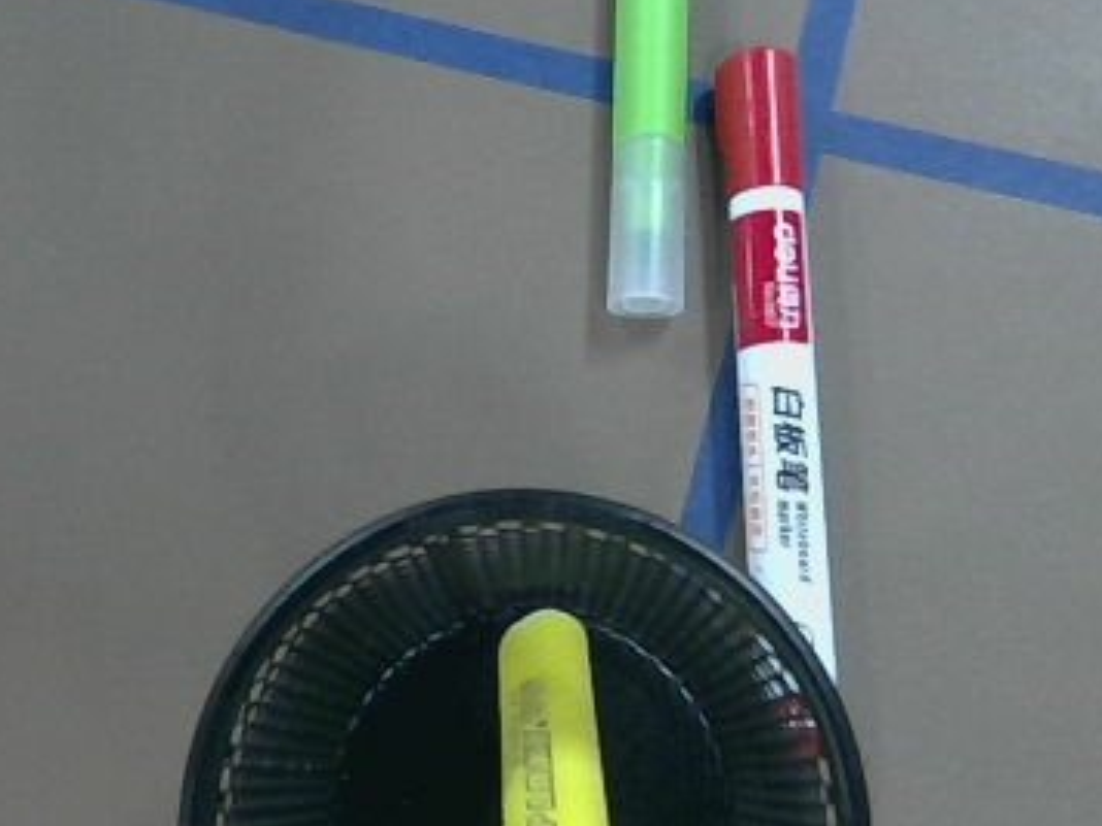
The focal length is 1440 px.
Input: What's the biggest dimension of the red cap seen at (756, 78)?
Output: Approximately 0.029 meters.
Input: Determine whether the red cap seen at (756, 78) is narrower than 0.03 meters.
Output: yep
